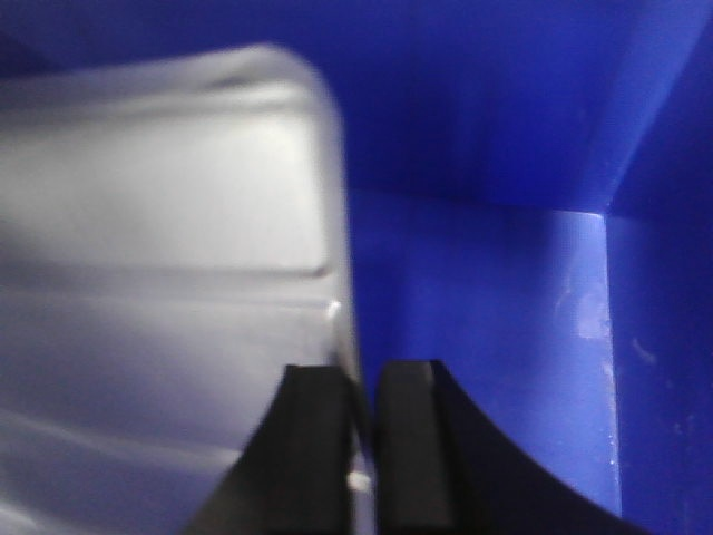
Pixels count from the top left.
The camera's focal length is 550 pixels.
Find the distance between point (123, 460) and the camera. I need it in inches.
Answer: The camera is 10.4in from point (123, 460).
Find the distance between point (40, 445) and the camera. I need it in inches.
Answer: The camera is 10.4in from point (40, 445).
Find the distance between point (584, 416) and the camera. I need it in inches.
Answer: The camera is 11.7in from point (584, 416).
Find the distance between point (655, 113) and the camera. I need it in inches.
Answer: The camera is 10.2in from point (655, 113).
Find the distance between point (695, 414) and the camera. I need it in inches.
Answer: The camera is 8.8in from point (695, 414).
